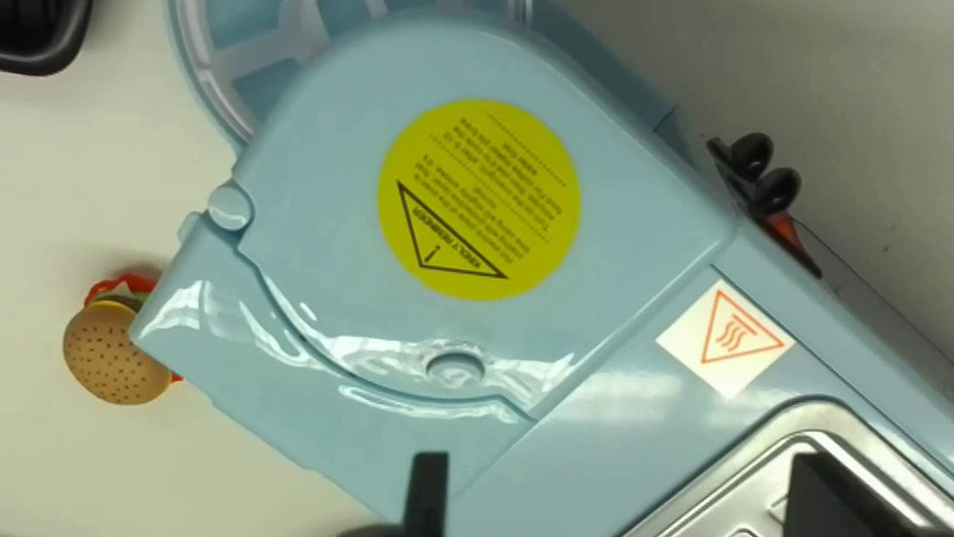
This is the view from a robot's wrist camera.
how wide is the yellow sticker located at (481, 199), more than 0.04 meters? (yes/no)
yes

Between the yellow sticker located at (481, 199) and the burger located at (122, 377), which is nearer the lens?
the yellow sticker

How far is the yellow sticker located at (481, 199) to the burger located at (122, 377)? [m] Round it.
around 0.33 meters

